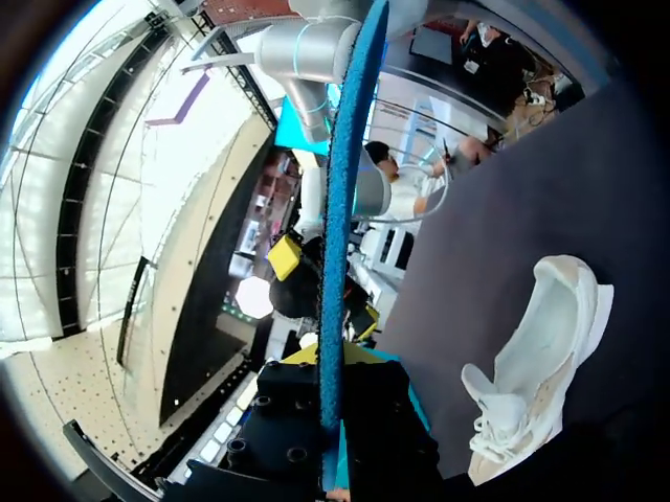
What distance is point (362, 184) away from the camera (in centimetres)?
40.0

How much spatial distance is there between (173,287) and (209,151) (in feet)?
11.398

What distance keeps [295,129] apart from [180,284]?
5.188 metres

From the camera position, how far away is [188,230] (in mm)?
4681

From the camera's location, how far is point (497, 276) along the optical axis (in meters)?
0.337

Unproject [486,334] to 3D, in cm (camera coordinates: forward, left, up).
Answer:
(31.4, -27.8, -14.2)

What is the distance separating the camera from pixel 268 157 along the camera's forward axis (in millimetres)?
6102

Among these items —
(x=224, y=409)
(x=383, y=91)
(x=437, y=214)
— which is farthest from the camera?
(x=224, y=409)

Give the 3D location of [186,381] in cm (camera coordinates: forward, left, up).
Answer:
(467.5, 430.4, -368.4)

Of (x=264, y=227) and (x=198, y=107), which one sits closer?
(x=198, y=107)

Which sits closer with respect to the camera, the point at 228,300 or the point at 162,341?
the point at 162,341

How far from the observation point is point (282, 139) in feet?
4.956

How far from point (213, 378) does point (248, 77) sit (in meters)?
7.983

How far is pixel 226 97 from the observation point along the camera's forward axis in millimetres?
3585

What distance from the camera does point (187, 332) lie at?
4.961 metres

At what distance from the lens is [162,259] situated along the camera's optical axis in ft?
13.647

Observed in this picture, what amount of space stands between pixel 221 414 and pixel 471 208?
691.8 cm
